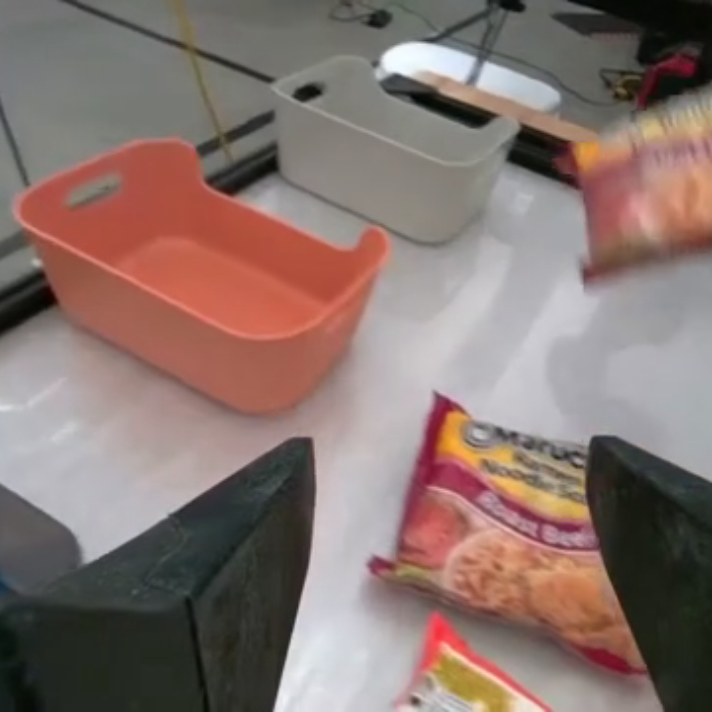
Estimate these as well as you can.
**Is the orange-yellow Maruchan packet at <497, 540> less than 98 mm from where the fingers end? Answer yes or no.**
No.

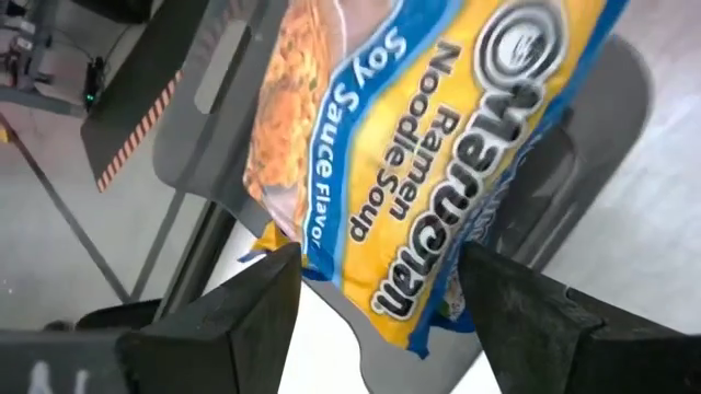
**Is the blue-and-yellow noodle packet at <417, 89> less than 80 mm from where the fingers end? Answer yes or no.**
Yes.

